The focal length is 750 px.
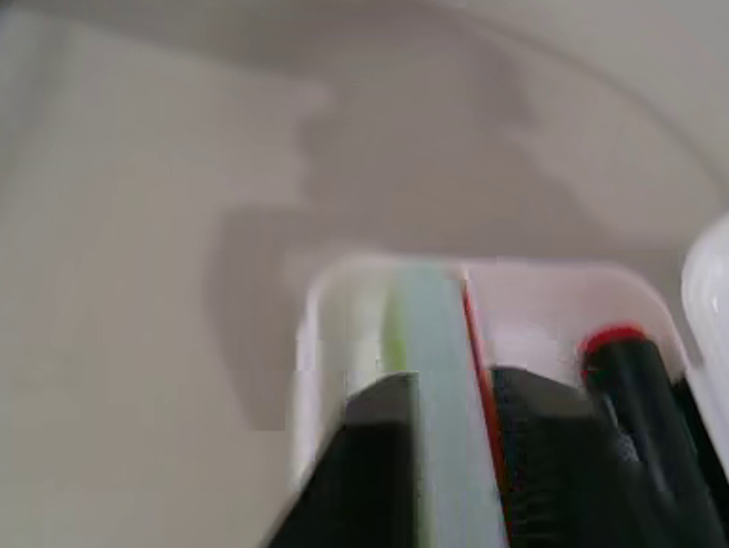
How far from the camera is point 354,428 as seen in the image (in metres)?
0.080

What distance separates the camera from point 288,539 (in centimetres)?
6.6

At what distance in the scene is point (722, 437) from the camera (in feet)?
0.547

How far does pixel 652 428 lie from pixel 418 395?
0.321 feet

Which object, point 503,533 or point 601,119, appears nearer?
point 503,533

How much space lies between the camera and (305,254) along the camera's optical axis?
214 mm

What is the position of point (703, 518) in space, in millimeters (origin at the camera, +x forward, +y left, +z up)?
(147, -70, -50)

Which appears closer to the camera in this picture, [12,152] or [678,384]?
[678,384]

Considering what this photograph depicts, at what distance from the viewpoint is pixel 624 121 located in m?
0.282

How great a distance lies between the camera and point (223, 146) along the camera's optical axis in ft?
0.803

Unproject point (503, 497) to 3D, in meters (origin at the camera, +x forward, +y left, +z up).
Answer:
(0.073, -0.014, -0.022)

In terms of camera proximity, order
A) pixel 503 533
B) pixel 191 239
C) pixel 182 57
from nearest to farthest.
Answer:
pixel 503 533
pixel 191 239
pixel 182 57

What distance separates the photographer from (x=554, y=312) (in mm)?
195

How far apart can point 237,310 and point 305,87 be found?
10.6cm

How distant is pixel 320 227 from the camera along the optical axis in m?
0.223

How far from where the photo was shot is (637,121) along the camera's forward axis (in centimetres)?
28.3

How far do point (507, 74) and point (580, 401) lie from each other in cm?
23.3

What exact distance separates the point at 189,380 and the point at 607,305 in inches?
4.33

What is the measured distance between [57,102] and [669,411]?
20.9 centimetres

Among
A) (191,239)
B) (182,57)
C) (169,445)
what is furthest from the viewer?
(182,57)

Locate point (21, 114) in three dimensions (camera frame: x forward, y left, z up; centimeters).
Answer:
(24.7, 10.9, 5.1)

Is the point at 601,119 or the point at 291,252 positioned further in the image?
the point at 601,119

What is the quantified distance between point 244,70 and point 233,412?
145mm
